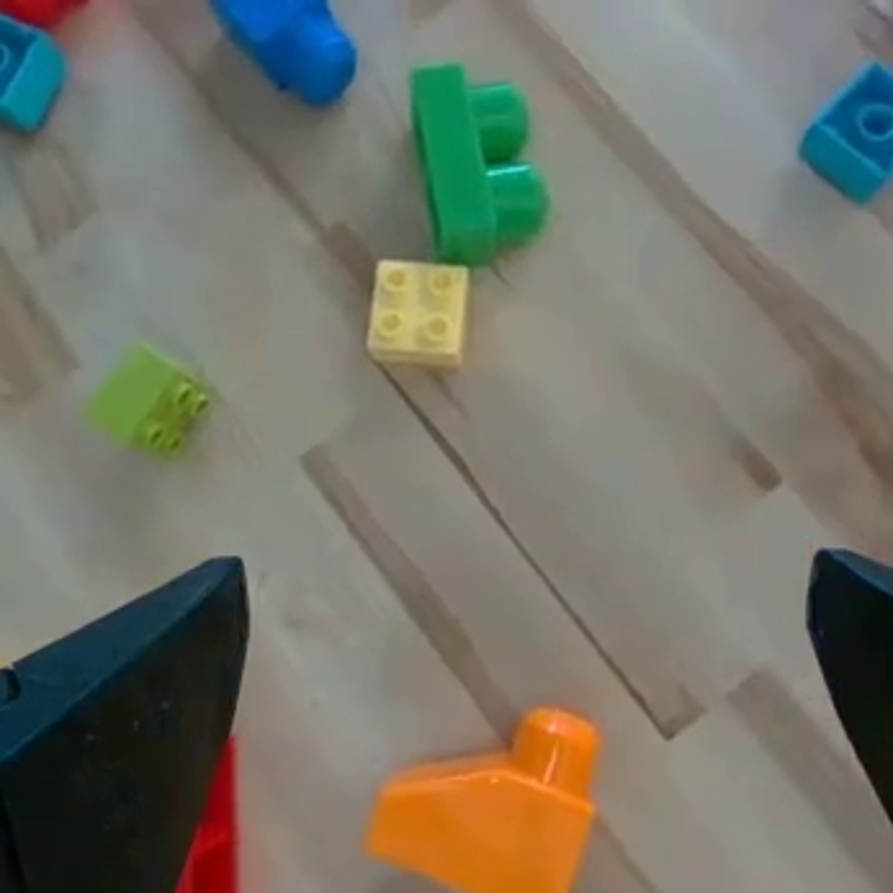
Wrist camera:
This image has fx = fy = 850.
how much do i slide the jaws over and up or down so they're lined up on the orange brick
No need to be exact.
left: 7 millimeters and down: 132 millimeters

how far is the orange brick in front of gripper along the direction its pointing
No need to be exact.
103 millimeters

